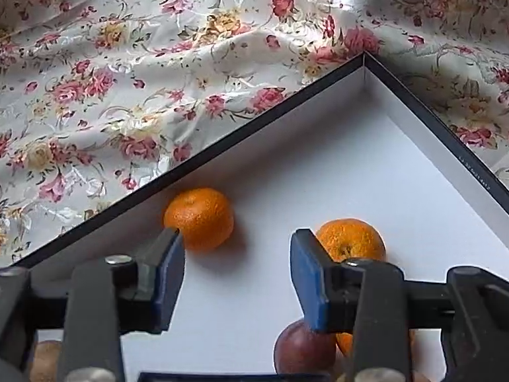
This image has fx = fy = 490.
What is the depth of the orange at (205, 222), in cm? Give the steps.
True size ≈ 3.7 cm
Opposite edges: (178, 194), (224, 241)
Apparent size = √((224 − 178)² + (241 − 194)²) = 66 px
Distance = focal length × true size / apparent size = 490 × 3.7 / 66 = 27.5 cm
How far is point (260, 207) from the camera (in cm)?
29.5
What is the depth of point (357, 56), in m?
0.294
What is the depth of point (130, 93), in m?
0.372
